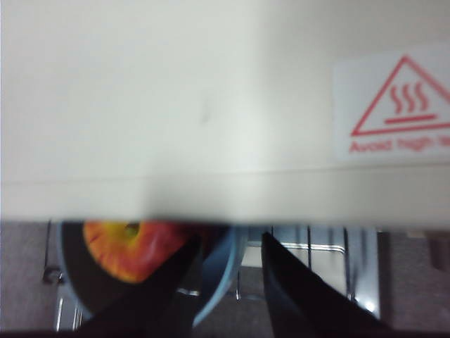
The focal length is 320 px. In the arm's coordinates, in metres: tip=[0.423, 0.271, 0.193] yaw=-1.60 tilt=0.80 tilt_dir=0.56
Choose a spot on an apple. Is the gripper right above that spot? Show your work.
Apple: at (116, 248)
Where the gripper would land: (325, 250)
Gap right in the image ≈ -0.067 m
Gap up in the image ≈ -0.001 m
Image right, in the arm's axes = (cos(yaw), sin(yaw)) = (cos(-1.60), sin(-1.60)) = (-0.029, -1.000)
Image up, in the arm's axes = (-sin(yaw), cos(yaw)) = (1.000, -0.029)
Move = gap right · image right + gap up · image up = -0.067 · (-0.029, -1.000) + (-0.001) · (1.000, -0.029) = (0.001, 0.067) m
New position = tip + move = (0.423, 0.271) + (0.001, 0.067) = (0.424, 0.338) m
Length of the move = √(0.001² + 0.067²) = 0.067 m
Lined up (within 0.02 m)? 0.067 ≥ 0.02, so no
